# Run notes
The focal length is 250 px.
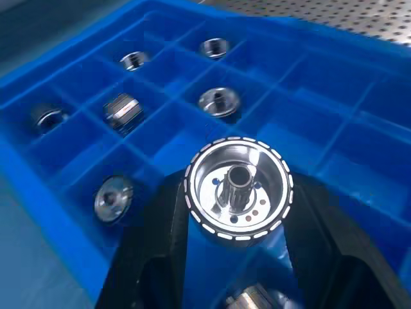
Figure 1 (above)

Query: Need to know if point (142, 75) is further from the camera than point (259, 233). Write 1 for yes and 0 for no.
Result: 1
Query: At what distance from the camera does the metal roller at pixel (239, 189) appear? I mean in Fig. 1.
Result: 85 mm.
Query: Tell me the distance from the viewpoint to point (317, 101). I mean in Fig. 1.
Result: 219 mm.
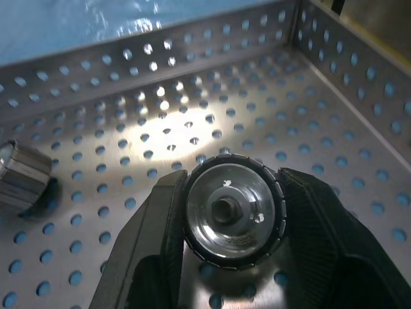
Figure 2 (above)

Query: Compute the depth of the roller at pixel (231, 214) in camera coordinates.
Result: 91 mm.
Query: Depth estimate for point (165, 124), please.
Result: 175 mm.
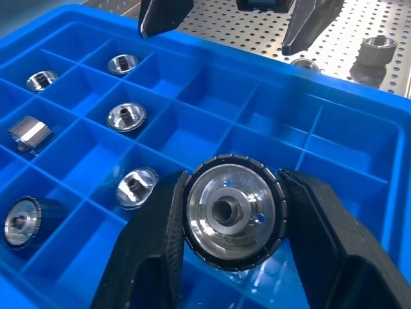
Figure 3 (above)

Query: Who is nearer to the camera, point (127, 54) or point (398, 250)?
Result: Point (398, 250).
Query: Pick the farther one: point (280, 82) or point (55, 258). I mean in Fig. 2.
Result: Point (280, 82).
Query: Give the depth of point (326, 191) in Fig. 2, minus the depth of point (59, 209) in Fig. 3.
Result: -107 mm.
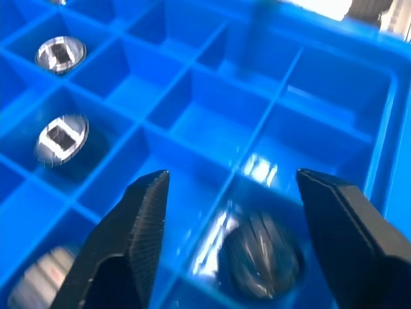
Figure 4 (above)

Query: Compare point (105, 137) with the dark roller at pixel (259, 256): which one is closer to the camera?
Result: The dark roller at pixel (259, 256).
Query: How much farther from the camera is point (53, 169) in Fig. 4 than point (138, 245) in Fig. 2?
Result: 76 mm.
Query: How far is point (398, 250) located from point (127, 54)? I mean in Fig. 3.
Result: 280 mm.
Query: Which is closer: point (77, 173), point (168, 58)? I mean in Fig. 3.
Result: Point (77, 173).
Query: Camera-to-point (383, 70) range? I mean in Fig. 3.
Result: 298 mm.
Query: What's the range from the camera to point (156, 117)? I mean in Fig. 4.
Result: 150 mm.
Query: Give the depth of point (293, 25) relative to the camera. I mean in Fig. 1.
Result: 206 mm.
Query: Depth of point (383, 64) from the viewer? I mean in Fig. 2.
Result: 138 mm.
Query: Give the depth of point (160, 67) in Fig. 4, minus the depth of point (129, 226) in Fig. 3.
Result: 107 mm.
